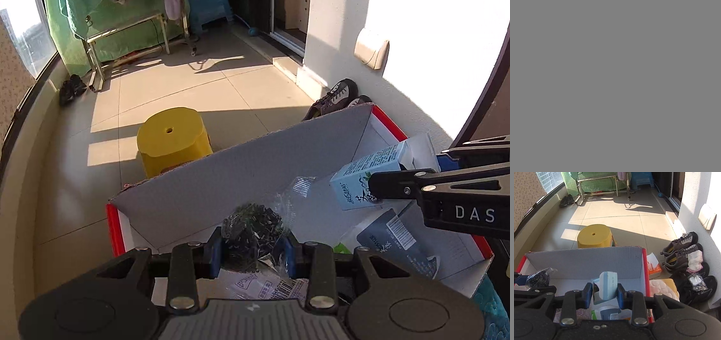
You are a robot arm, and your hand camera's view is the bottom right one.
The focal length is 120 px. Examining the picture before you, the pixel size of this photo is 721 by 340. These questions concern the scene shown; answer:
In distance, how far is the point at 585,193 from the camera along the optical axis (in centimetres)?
171.8

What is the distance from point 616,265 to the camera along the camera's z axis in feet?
0.848

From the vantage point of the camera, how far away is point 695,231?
2.175ft

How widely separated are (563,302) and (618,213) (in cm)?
129.3

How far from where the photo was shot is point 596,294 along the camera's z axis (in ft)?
0.414

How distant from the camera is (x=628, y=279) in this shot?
29.6 cm

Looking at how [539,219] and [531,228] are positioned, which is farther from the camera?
[539,219]

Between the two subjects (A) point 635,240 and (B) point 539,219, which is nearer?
(A) point 635,240

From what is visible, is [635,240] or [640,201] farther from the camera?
[640,201]

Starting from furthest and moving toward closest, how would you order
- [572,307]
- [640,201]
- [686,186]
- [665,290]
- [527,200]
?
[640,201] → [527,200] → [686,186] → [665,290] → [572,307]

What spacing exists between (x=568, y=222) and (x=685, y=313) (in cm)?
137.1

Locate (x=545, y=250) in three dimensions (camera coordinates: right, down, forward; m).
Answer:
(-0.656, -0.055, 0.985)

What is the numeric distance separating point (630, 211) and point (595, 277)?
1143 millimetres

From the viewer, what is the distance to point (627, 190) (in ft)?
5.106

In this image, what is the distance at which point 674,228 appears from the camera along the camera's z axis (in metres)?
0.997

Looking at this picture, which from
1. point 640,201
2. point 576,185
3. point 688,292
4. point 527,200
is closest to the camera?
point 688,292

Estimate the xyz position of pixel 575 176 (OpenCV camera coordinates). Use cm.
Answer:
(-48.3, -96.1, 118.7)

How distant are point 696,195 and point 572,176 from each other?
1.305 meters

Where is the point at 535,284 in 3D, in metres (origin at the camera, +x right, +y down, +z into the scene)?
(-0.131, 0.047, 0.163)

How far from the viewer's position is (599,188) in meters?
1.653

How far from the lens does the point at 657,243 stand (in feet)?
3.048

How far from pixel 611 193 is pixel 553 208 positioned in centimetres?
86.8

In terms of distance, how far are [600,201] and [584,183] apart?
43.9 cm
